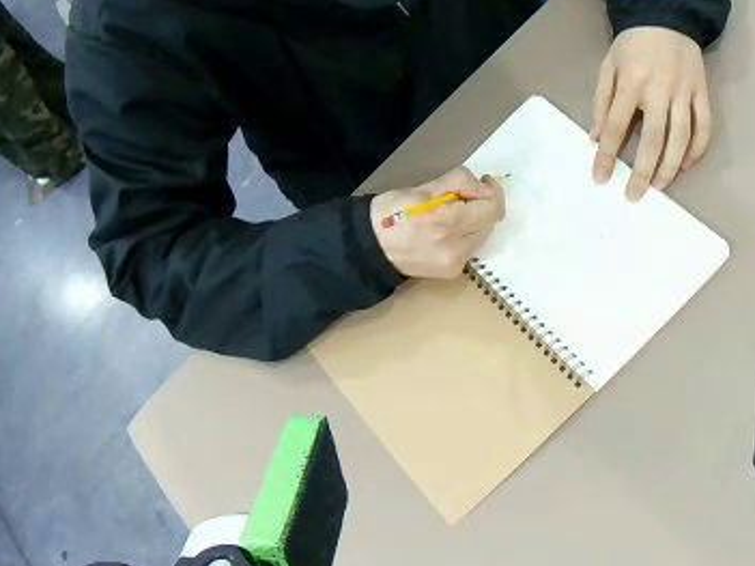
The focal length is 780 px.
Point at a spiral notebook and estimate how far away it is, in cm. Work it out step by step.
Position in the image: (463, 369)
Edge pixels: (376, 432), (624, 184)
Span in the image = √((624 - 376)² + (432 - 184)²) = 351 px
Real span ≈ 26.6 cm
Distance = focal length · real span / span in the image = 780 · 26.6 / 351 = 59.1 cm
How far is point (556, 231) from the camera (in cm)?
58.9
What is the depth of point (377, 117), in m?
0.724
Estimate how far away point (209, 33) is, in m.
0.584
